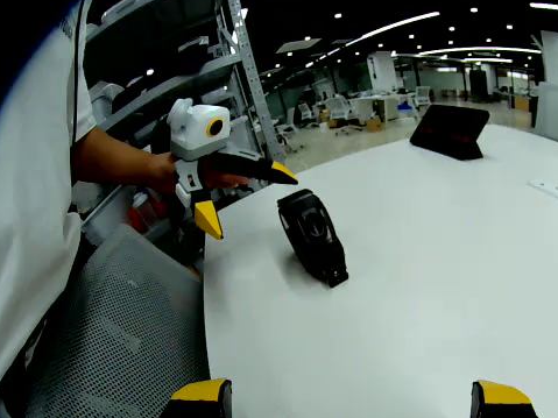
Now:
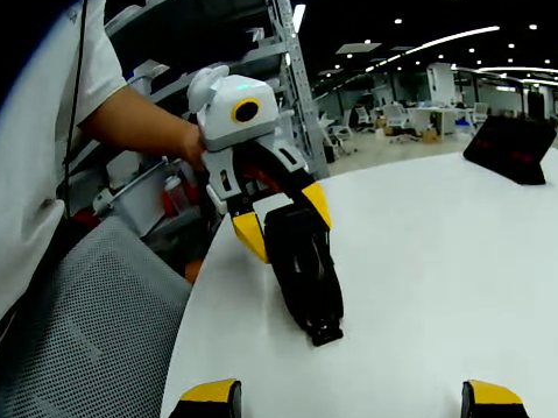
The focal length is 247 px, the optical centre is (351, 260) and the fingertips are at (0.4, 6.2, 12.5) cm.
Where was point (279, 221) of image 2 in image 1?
[288, 205]
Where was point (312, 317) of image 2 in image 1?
[325, 268]
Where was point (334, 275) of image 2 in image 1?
[337, 238]
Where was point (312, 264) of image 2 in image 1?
[323, 230]
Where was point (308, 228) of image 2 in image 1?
[316, 206]
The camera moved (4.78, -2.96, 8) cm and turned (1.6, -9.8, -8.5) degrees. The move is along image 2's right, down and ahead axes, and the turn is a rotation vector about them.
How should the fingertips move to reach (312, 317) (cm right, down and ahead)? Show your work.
Match in image 1: (325, 268)
Lens distortion: small
With the camera's turn undone = (325, 268) rotated by (-1.6, 9.8, 8.5) degrees = (366, 274)
Disparity in x = 366 − 312 = 54 px
Pixels from centre = 366 − 351 = 15 px
Depth = (focal length × move right − pixels from centre × move ahead) ÷ disparity = (247 × 4.78 − 15 × 8) ÷ 54 = (1180.66 − 120) ÷ 54 = 1060.66 ÷ 54 = 19.6 cm
Right of the camera = (x − centre x) × depth ÷ focal length = (312 − 351) × 19.6 ÷ 247 = -3.1 cm
Down from the camera = (y − centre y) × depth ÷ focal length = (317 − 260) × 19.6 ÷ 247 = 4.5 cm
Offset = (right, down, depth) − fingertips = (-3.1, 4.5, 19.6) − (0.4, 6.2, 12.5) = (-3.5, -1.7, 7.1) cm
Between the fingers? no
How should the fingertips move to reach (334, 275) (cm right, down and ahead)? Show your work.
Match in image 1: (337, 238)
Lens distortion: small
With the camera's turn undone = (337, 238) rotated by (-1.6, 9.8, 8.5) degrees = (382, 246)
Disparity in x = 382 − 334 = 48 px
Pixels from centre = 382 − 351 = 31 px
Depth = (focal length × move right − pixels from centre × move ahead) ÷ disparity = (247 × 4.78 − 31 × 8) ÷ 48 = (1180.66 − 248) ÷ 48 = 932.66 ÷ 48 = 19.4 cm
Right of the camera = (x − centre x) × depth ÷ focal length = (334 − 351) × 19.4 ÷ 247 = -1.3 cm
Down from the camera = (y − centre y) × depth ÷ focal length = (275 − 260) × 19.4 ÷ 247 = 1.2 cm
Offset = (right, down, depth) − fingertips = (-1.3, 1.2, 19.4) − (0.4, 6.2, 12.5) = (-1.7, -5.0, 6.9) cm
Between the fingers? no
